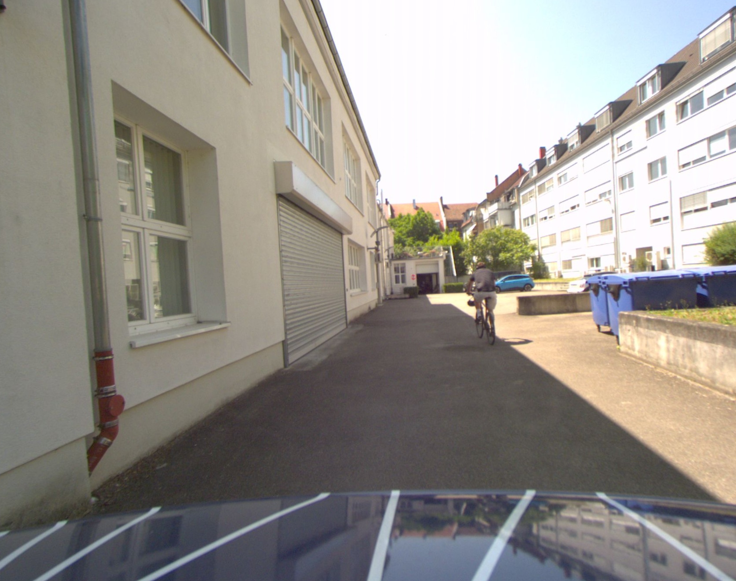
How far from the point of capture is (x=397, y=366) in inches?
298

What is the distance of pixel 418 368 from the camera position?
285 inches

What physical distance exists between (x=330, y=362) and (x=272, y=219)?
3182 mm

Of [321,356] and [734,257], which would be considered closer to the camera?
[321,356]

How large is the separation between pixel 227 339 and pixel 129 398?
1.79m

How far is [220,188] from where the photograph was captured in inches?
213

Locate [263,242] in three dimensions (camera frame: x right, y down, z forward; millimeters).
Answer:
(-1721, -800, 6774)

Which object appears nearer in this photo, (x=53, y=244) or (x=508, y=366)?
(x=53, y=244)

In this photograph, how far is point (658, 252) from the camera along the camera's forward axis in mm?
25938

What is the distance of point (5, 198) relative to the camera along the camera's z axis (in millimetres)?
2542

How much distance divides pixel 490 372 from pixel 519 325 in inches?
229

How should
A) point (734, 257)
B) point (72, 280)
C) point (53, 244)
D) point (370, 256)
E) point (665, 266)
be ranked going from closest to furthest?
point (53, 244), point (72, 280), point (734, 257), point (370, 256), point (665, 266)

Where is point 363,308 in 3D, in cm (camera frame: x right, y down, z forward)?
(-15, 84, 1789)

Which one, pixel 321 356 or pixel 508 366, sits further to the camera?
pixel 321 356

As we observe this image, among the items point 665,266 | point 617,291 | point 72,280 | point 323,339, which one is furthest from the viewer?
point 665,266

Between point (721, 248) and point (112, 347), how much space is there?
21545 mm

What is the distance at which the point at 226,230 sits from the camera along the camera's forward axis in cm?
552

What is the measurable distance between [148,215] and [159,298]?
102 centimetres

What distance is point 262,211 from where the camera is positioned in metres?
6.81

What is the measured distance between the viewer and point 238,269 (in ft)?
19.0

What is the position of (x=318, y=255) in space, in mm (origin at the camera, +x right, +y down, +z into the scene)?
(-1236, -895, 10423)

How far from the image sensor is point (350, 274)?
55.3ft

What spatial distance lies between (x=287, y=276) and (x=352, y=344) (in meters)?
3.63
